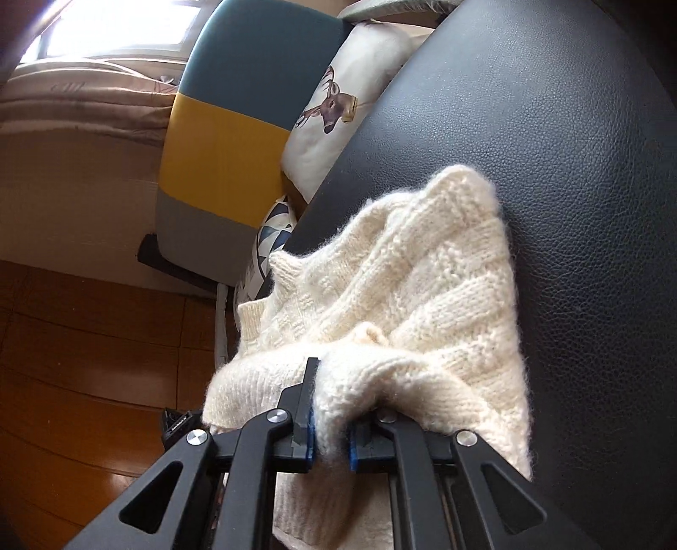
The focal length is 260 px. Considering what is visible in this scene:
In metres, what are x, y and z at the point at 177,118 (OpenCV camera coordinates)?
(-0.476, -0.542, 0.555)

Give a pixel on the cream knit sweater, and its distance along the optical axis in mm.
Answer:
[427,296], 108 mm

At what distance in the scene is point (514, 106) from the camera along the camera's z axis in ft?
0.244

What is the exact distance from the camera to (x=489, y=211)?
0.088 meters

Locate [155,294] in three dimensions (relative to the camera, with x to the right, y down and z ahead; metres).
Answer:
(-1.144, -0.007, 1.410)

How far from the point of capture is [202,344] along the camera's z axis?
4.669 ft

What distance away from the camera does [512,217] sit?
0.268 ft

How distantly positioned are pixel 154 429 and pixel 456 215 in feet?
4.945

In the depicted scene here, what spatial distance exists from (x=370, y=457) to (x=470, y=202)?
0.100 metres

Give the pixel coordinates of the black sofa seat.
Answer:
[593,169]

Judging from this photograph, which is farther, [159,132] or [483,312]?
[159,132]

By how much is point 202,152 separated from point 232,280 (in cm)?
59.7

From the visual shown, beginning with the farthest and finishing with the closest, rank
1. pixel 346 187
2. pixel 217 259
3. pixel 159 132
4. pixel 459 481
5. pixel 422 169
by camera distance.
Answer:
pixel 217 259 → pixel 159 132 → pixel 346 187 → pixel 422 169 → pixel 459 481

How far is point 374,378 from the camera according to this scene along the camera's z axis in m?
0.080

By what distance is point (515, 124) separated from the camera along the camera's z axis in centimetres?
7.6

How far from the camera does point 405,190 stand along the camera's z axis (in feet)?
0.453

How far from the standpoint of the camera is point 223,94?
515mm

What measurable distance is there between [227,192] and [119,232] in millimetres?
836

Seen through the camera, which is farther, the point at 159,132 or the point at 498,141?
the point at 159,132
